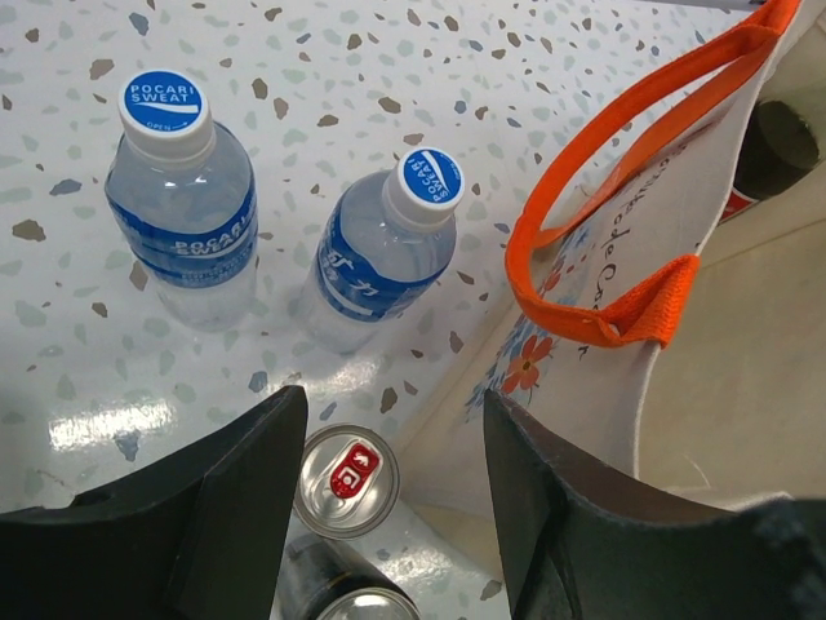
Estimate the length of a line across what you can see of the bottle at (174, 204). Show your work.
Real size ≈ 6.2 cm
Edges: (124, 232), (250, 165)
Apparent size = √((250 - 124)² + (232 - 165)²) = 143 px
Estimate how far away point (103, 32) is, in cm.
38.8
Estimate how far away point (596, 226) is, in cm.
30.7
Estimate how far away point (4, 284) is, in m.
0.322
